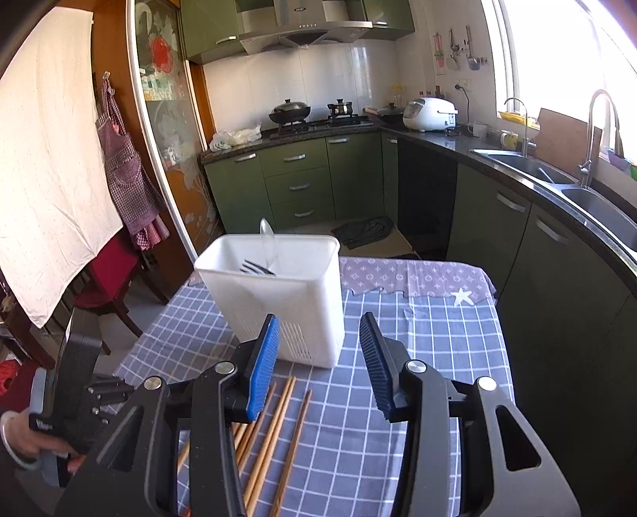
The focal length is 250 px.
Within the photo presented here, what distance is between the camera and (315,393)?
0.266 metres

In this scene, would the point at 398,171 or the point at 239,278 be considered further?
the point at 398,171

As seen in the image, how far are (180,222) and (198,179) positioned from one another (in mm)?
501

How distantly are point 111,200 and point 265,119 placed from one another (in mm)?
1440

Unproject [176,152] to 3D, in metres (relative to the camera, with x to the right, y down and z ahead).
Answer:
(-0.828, -0.649, 1.176)

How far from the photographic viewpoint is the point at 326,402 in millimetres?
254

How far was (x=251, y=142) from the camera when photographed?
63.52 inches

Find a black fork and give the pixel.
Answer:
(257,267)

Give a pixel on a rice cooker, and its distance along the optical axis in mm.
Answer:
[430, 113], 1088 mm

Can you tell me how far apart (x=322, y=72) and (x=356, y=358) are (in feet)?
7.252

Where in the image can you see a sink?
(557, 179)

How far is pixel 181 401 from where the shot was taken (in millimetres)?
63

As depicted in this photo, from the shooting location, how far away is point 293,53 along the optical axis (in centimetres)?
151.1

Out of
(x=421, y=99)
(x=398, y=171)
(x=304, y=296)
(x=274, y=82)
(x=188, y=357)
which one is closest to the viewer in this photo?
(x=304, y=296)

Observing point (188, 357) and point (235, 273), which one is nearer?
point (235, 273)

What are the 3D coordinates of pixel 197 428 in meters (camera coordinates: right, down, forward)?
(-0.032, 0.045, 0.049)

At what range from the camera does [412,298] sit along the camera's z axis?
0.361m

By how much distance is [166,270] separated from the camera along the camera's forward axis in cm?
136.0

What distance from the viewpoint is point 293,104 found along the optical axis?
1518mm

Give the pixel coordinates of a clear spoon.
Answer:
(268, 243)

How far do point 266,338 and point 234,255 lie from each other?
20.1 centimetres
